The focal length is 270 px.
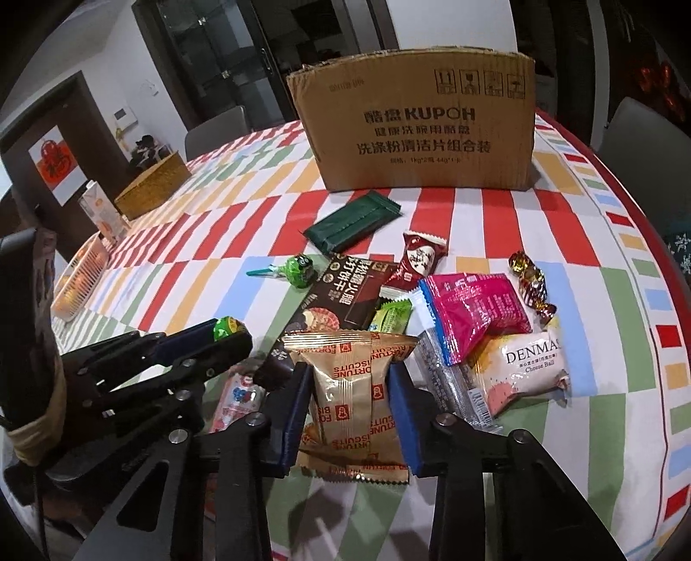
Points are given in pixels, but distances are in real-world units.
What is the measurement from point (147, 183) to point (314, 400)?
0.708 meters

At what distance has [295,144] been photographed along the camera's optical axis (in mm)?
468

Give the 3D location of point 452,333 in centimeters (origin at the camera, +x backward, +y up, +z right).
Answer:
(-13.8, -2.0, 5.7)

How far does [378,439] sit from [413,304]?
0.087 m

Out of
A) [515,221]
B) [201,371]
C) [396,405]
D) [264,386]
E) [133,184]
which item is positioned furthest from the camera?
[133,184]

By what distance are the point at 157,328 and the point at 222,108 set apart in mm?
1907

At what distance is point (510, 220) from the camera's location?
20.5 cm

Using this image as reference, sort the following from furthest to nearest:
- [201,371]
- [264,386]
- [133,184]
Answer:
[133,184] > [264,386] > [201,371]

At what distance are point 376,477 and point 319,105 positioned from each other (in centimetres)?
29.2

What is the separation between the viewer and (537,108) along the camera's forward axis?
39.6cm

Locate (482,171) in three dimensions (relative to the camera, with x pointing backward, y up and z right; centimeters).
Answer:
(-22.3, 12.7, 13.4)

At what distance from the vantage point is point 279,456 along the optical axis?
0.210ft

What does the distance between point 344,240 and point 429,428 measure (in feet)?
0.597

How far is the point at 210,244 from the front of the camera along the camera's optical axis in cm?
31.0

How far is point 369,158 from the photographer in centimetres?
24.6

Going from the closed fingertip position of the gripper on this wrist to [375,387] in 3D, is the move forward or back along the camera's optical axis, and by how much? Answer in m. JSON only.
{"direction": "back", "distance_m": 0.020}

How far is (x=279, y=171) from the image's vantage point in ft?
1.291

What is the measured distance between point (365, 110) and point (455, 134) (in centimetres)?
8.6

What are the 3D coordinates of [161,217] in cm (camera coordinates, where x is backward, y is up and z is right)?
(-47.4, 18.2, -42.6)

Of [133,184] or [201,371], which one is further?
[133,184]

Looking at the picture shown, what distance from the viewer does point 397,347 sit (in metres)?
0.117

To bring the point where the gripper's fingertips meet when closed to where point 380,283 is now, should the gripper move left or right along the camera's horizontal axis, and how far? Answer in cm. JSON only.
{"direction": "right", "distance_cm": 2.0}

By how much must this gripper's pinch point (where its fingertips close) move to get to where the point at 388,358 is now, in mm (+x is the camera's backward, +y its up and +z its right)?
(16, 10, 16)

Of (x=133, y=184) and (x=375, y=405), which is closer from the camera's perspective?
(x=375, y=405)

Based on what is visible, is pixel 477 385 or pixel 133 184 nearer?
pixel 477 385

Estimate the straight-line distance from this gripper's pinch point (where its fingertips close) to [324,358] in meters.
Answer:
0.020

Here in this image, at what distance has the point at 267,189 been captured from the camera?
35.8 centimetres
